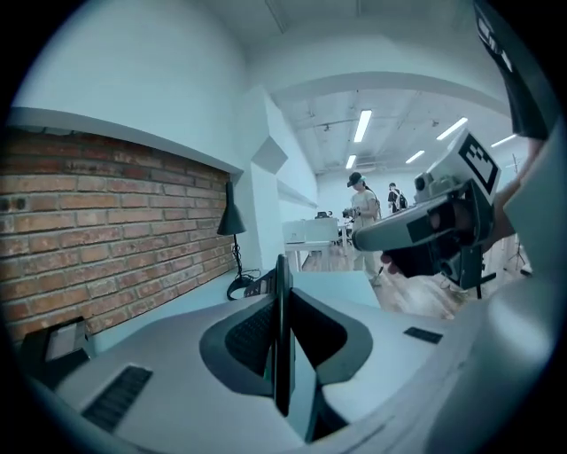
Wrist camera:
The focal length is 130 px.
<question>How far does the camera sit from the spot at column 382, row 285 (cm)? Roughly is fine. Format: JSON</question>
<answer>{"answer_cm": 149}</answer>
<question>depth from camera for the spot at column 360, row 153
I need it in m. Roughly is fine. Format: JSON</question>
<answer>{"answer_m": 3.96}</answer>
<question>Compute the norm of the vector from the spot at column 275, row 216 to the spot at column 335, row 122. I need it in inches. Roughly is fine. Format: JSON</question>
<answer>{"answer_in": 110}</answer>
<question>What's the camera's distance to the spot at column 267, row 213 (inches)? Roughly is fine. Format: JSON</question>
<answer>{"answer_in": 39}</answer>
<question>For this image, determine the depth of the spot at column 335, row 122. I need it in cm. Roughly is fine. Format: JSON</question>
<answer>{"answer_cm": 239}</answer>
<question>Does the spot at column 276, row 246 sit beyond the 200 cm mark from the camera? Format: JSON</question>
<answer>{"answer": false}</answer>
